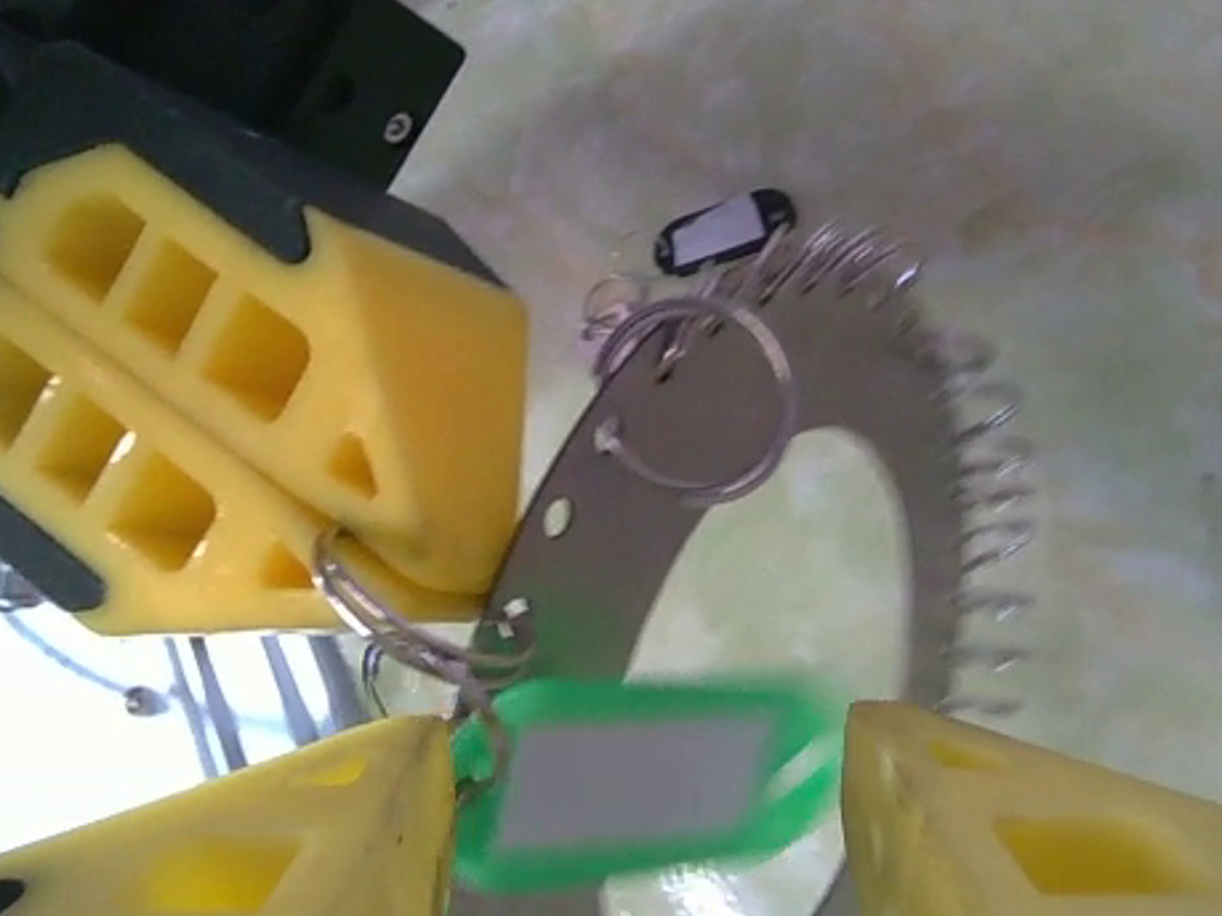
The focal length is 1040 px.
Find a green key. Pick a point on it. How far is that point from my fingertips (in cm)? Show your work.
Where the fingertips would meet: pixel (647, 759), depth ≈ 9.3 cm
Green key: pixel (629, 778), depth ≈ 10.7 cm
Ahead = object depth - fingertip depth = 10.7 - 9.3 = 1.4 cm
Right of the fingertips ≈ -0.2 cm
Down from the fingertips ≈ 0.8 cm
Distance = sqrt(ahead^2 + right^2 + down^2) = sqrt(1.4^2 + (-0.2)^2 + 0.8^2) = 1.6 cm
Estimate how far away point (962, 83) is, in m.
0.314
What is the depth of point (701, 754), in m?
0.113
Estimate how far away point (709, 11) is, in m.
0.377
